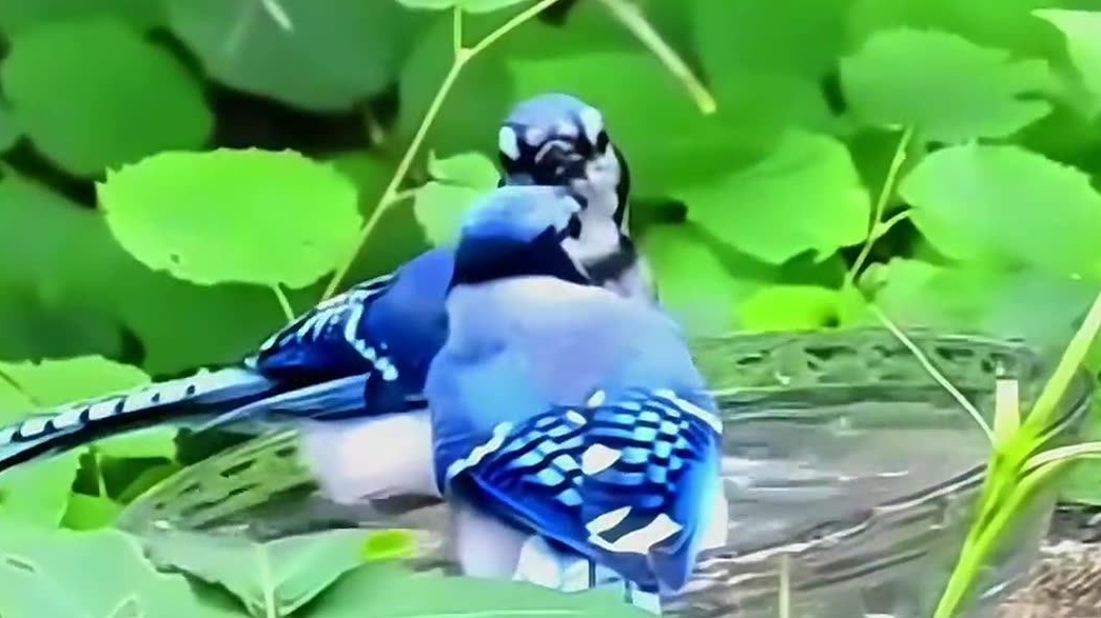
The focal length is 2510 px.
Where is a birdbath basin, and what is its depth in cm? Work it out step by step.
Location: (788, 491)
Opposite edges: (128, 512), (1052, 491)
Size in the image = √((1052 − 128)² + (512 − 491)²) = 924 px
Actual size ≈ 28.7 cm
Depth = focal length × actual size / size in the image = 2510 × 28.7 / 924 = 78.0 cm
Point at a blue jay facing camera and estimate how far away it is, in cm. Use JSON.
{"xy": [362, 337], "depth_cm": 78.0}
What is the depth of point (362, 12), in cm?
77.1
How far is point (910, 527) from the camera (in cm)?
77.9
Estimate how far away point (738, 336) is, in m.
0.779
